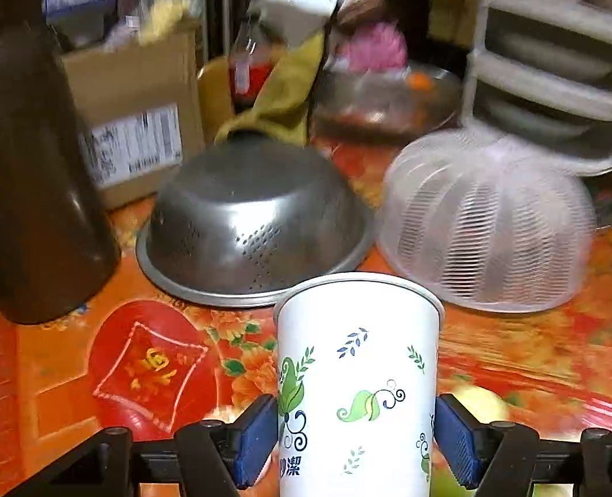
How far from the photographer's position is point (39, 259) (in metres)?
0.34

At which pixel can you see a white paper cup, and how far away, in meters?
(355,398), 0.122 meters

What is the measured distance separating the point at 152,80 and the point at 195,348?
12.38 inches

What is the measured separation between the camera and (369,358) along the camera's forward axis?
0.417 feet

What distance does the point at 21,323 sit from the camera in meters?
0.36

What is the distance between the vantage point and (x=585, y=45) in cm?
39.1

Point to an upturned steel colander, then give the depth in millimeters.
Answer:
[254,230], 377 millimeters

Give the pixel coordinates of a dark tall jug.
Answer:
[26,173]

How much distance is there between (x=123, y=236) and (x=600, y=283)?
52.9 centimetres

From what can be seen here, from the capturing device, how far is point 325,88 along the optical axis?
1.868 ft

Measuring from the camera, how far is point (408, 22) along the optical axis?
114.6cm

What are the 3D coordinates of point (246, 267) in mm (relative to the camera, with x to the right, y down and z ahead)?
(-52, 16, 373)

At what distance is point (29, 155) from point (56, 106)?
0.05 metres

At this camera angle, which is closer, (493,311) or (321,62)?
(493,311)

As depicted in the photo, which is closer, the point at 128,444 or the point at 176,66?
the point at 128,444

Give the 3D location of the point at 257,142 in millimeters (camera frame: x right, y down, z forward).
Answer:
(-55, -118, 467)

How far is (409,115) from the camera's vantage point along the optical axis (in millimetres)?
592

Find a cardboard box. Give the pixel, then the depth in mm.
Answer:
(135, 126), 470 mm

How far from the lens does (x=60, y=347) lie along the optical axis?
0.33m

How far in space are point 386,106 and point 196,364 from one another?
441 mm

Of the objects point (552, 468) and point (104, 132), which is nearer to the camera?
point (552, 468)

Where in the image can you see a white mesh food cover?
(485, 230)
